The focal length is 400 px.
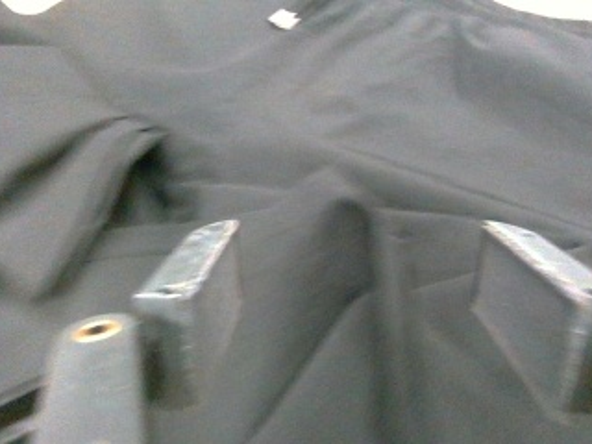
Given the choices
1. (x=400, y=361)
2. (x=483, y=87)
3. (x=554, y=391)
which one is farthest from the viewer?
(x=483, y=87)

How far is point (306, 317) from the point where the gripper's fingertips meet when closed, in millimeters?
92

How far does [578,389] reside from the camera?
0.070 m

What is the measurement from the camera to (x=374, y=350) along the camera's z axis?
0.184 metres

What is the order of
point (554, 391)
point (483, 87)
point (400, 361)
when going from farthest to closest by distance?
point (483, 87), point (400, 361), point (554, 391)

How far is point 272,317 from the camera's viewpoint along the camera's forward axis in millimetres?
193

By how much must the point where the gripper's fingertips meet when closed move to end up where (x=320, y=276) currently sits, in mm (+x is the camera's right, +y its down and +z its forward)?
(-4, 21, 91)

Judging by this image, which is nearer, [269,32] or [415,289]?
[415,289]

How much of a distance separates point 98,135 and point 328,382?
0.195m

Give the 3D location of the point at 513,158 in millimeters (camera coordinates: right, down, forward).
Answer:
(130, -38, 231)

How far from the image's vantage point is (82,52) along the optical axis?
1.015 ft

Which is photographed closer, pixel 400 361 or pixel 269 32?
pixel 400 361

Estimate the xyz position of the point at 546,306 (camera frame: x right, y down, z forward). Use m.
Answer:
(0.049, 0.017, 0.075)

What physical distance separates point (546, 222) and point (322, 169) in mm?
127

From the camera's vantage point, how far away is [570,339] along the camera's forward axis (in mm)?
69

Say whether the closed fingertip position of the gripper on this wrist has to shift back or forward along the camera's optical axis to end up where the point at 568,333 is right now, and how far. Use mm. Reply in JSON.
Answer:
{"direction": "back", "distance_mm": 42}

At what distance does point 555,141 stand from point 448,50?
0.094 meters

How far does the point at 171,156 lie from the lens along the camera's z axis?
25.2 cm

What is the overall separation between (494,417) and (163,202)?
7.94 inches

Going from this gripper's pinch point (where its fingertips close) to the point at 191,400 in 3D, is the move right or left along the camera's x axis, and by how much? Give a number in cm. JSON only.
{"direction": "left", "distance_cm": 3.6}

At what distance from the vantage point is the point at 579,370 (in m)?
0.069

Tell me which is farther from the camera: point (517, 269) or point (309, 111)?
point (309, 111)

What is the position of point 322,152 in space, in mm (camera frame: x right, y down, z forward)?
(17, -42, 243)

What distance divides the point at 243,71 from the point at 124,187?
0.370ft

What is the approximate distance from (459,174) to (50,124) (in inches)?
9.67

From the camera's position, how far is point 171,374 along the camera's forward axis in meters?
0.075

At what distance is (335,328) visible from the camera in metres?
0.192
